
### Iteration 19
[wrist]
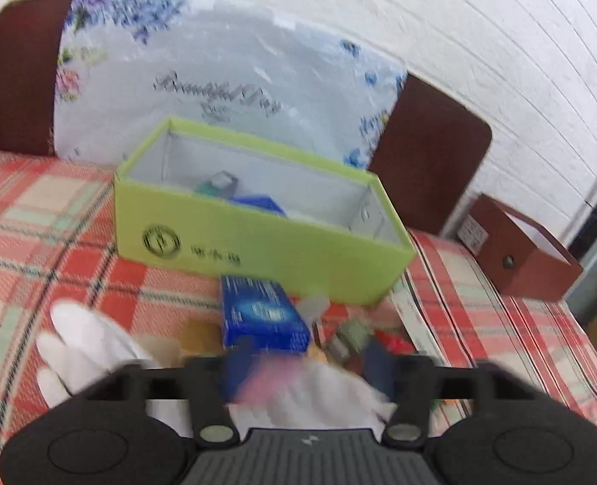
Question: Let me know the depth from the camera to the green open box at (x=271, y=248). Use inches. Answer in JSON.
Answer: {"value_in": 10.7}

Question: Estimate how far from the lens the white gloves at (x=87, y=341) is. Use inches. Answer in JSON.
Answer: {"value_in": 5.4}


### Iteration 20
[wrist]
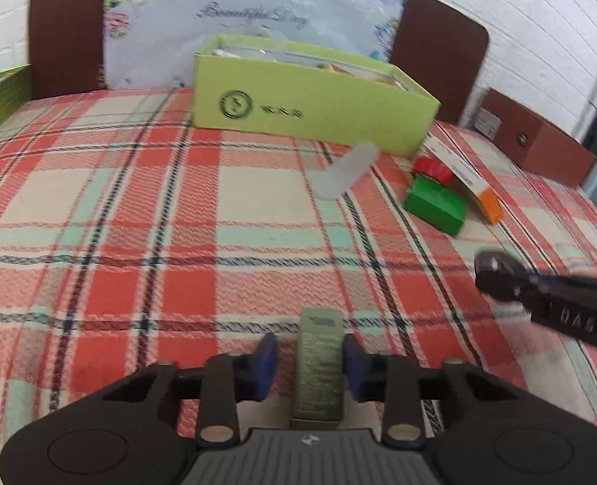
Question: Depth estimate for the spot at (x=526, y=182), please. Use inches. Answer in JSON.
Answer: {"value_in": 18.0}

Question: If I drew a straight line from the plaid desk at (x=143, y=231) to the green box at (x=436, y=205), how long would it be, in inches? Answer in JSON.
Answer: {"value_in": 9.7}

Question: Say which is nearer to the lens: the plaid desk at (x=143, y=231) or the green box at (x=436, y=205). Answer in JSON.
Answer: {"value": "plaid desk"}

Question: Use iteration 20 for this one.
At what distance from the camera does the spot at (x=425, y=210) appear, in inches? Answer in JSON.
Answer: {"value_in": 11.0}

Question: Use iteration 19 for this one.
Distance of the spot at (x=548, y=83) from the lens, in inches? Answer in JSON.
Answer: {"value_in": 16.5}

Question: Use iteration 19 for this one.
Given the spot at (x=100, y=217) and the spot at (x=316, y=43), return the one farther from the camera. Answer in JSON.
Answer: {"value": "spot at (x=316, y=43)"}

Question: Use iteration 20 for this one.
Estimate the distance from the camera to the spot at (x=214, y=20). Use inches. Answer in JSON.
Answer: {"value_in": 15.4}

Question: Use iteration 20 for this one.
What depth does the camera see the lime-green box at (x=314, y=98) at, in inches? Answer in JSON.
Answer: {"value_in": 12.5}

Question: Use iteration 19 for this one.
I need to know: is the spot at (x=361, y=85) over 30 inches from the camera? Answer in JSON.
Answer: {"value": false}

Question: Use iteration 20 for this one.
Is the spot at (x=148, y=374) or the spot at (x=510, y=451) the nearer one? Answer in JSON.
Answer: {"value": "spot at (x=510, y=451)"}

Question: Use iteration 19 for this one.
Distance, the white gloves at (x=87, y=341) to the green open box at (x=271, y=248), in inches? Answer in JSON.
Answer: {"value_in": 6.7}

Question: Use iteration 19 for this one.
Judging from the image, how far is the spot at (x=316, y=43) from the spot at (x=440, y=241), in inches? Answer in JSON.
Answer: {"value_in": 15.5}

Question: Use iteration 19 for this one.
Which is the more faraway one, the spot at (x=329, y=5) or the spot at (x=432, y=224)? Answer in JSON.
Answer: {"value": "spot at (x=432, y=224)"}

